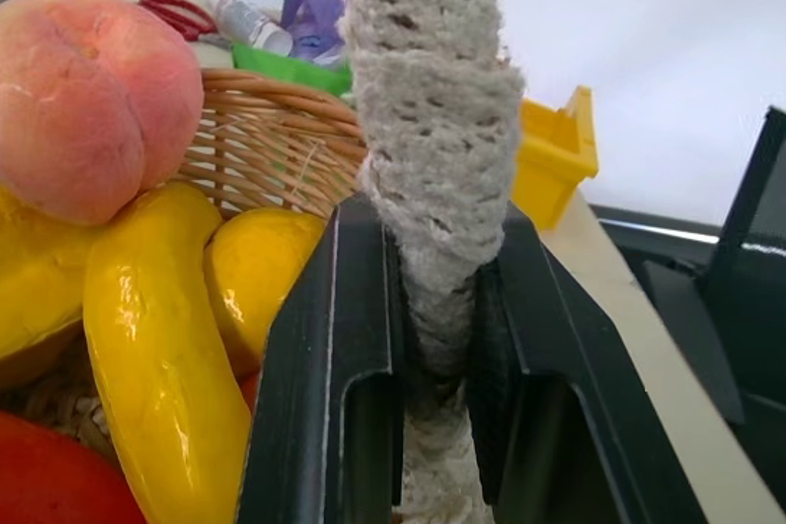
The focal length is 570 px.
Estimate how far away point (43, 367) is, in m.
0.184
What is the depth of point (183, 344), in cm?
14.7
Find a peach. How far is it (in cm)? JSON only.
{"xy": [75, 89], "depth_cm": 16.1}
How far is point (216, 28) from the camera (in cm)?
57.3
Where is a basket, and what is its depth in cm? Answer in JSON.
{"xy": [277, 141], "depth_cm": 23.4}
